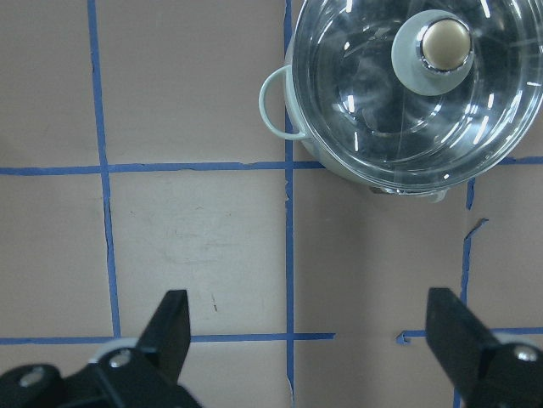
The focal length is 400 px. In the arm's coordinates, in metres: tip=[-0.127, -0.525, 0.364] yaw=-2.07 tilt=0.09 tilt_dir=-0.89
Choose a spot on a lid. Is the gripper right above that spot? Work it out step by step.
Lid: pixel (419, 91)
Going straight down, the gripper lands at: (284, 197)
Error right in the image ≈ 0.112 m
Error up in the image ≈ 0.108 m
Image right, in the arm's axes = (cos(yaw), sin(yaw)) = (cos(-2.07), sin(-2.07)) = (-0.479, -0.878)
Image up, in the arm's axes = (-sin(yaw), cos(yaw)) = (0.878, -0.479)
Move = error right × image right + error up × image up = 0.112 × (-0.479, -0.878) + 0.108 × (0.878, -0.479) = (0.041, -0.150) m
Goal = tip + move = (-0.127, -0.525) + (0.041, -0.150) = (-0.086, -0.675) m
Distance to move = √(0.041² + (-0.150)²) = 0.156 m
Lined up (within 0.02 m)? 0.156 ≥ 0.02, so no
